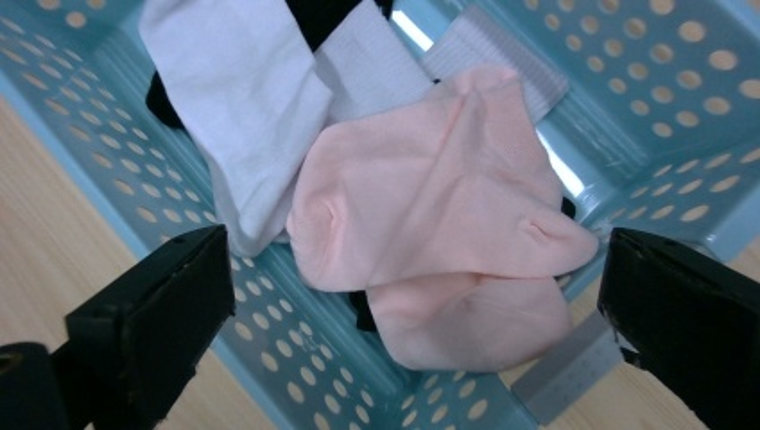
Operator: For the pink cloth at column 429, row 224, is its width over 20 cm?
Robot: No.
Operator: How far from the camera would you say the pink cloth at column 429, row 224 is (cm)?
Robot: About 18.0 cm.
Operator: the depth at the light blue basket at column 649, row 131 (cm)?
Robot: About 19.1 cm.
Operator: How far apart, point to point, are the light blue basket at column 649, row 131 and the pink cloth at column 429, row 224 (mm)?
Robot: About 121 mm.
